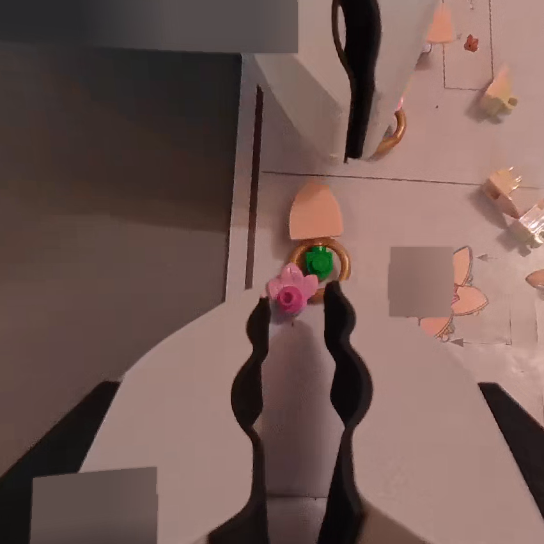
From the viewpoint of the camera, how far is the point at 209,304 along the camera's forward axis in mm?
159

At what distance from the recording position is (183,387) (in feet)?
0.30

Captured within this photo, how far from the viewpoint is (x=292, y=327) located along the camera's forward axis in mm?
156

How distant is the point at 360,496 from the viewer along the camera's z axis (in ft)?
0.23

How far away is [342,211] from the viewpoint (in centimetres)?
16.8

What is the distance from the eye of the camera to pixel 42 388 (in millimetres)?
151

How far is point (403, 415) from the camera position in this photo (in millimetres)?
83

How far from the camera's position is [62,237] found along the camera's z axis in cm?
16.7

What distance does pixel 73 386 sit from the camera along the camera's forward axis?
0.497ft
